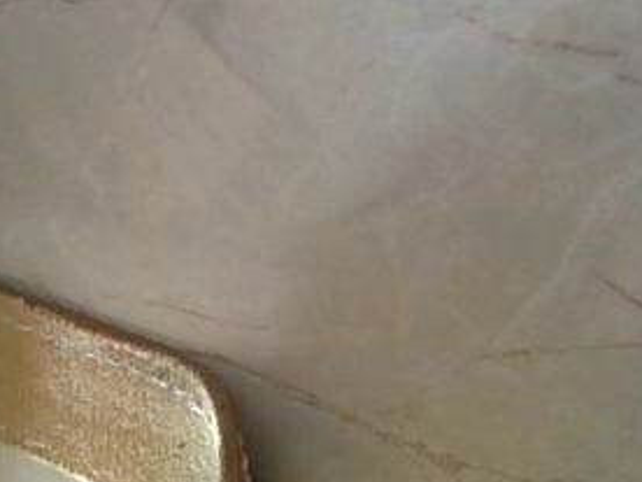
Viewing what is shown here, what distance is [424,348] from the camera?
2.95 inches

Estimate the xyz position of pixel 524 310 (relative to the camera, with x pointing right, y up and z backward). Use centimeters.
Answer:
(1.5, -0.5, -7.0)

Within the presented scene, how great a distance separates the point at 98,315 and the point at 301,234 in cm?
2.6

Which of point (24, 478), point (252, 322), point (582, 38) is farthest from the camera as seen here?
point (24, 478)

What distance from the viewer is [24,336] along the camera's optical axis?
0.306 ft

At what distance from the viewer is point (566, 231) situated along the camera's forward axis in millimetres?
66

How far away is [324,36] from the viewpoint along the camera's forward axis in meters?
0.07

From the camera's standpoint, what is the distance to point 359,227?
0.07 meters

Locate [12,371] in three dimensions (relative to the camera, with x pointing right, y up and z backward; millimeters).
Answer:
(-33, -14, -96)

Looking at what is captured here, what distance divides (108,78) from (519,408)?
4.4 cm

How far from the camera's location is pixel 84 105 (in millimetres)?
80

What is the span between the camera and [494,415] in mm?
75

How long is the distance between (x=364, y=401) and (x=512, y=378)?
14mm

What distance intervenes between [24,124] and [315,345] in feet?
0.11

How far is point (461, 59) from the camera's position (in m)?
0.06

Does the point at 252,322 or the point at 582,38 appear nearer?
the point at 582,38

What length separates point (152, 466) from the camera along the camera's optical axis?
0.303 feet

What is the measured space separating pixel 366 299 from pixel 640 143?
0.081 ft

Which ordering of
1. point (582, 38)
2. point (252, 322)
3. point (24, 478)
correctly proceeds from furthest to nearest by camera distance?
point (24, 478), point (252, 322), point (582, 38)

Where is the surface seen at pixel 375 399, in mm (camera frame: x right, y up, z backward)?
(5, -14, -79)

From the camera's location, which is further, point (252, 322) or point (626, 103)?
point (252, 322)
